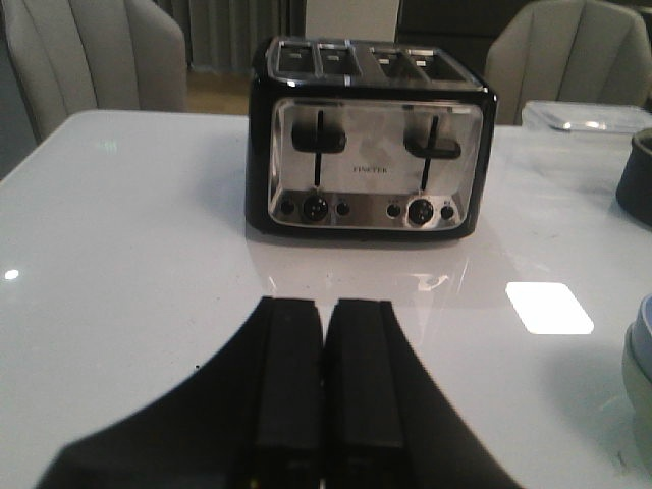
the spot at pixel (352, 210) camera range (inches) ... 21
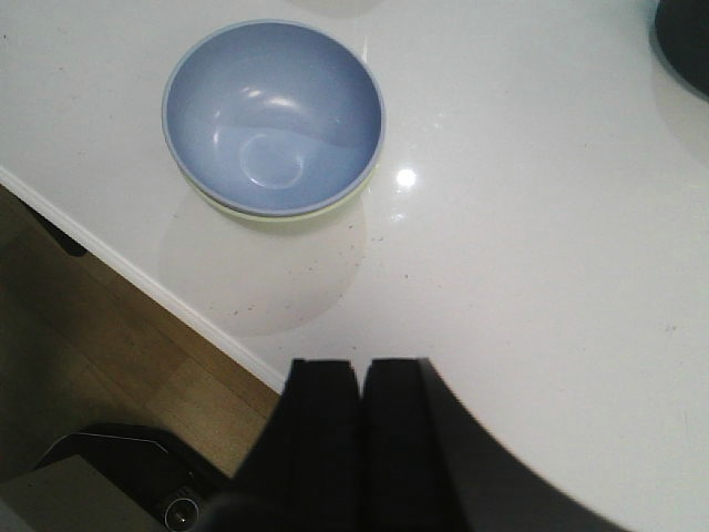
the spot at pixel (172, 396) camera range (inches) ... 44
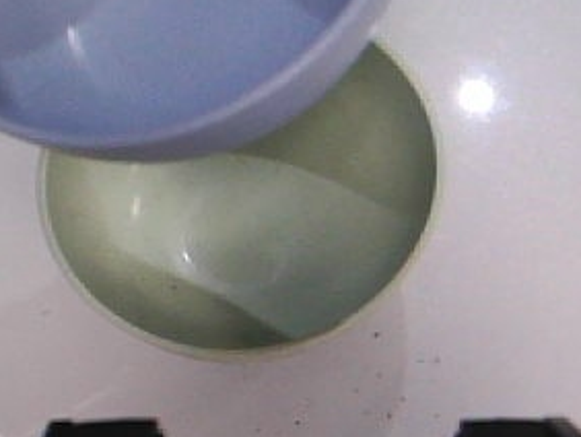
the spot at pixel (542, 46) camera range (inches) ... 17
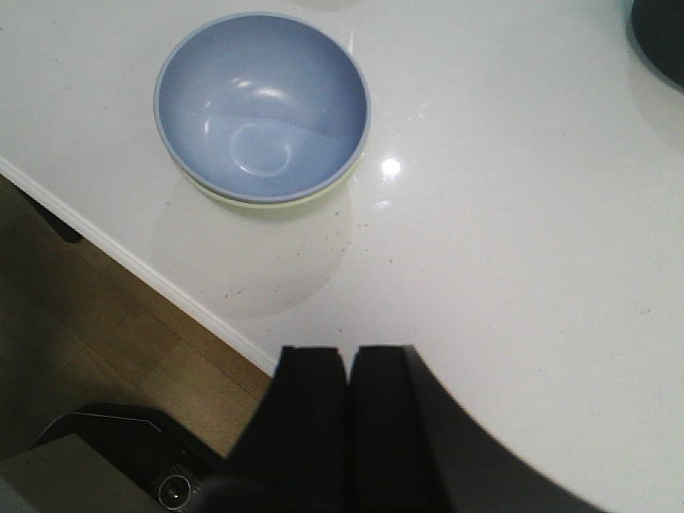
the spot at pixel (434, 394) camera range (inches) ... 4
